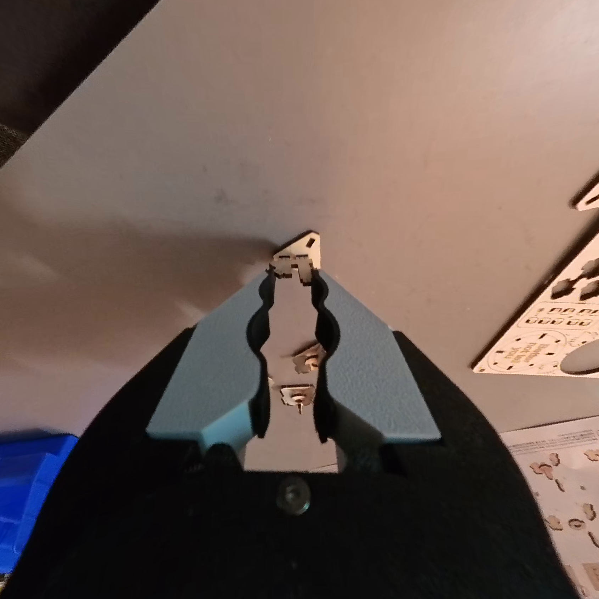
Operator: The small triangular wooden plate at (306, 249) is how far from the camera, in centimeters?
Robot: 15.8
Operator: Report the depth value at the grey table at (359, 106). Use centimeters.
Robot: 11.5
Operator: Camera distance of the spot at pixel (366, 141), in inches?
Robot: 4.9
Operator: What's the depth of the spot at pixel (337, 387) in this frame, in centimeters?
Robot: 7.5
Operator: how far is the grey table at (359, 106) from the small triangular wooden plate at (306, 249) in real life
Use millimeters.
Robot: 69
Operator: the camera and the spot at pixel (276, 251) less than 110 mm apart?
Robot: nope
